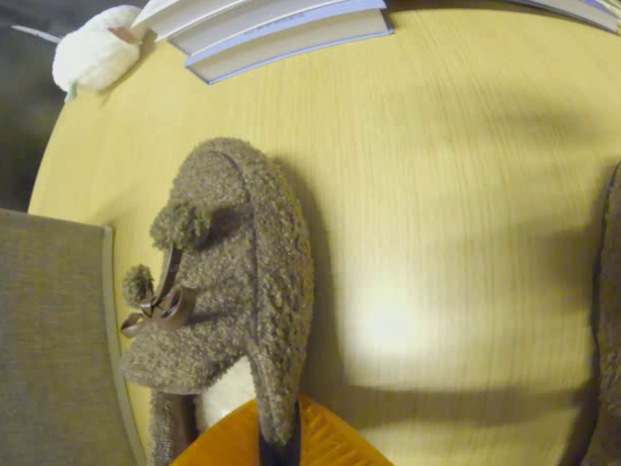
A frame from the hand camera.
Is the point at <126, 142> nearer the camera than the wooden table at <438, 203> is? Reply YES or NO.
NO.
what depth is the grey fabric storage box at <24, 355> at
I need it in millimetres.
143 millimetres.
Please determine how far apart the wooden table at <438, 203> and the grey fabric storage box at <24, 355> are. I need it in millimetres.
278 millimetres.
Q: distance between the point at <128, 425> and the point at <126, 142> in millimetres?
302 millimetres.
Please tell me the depth of the point at <271, 447> as seen from the camera. I need it in millimetres.
89 millimetres.
Determine the distance from the point at <515, 334> to the point at <201, 77>. I need it in millimetres.
307 millimetres.
What's the distance to the point at <201, 77> from the camera position in millimetres?
247 millimetres.
How distant is the point at <271, 447> from the point at <121, 347> in millimetres?
195 millimetres.
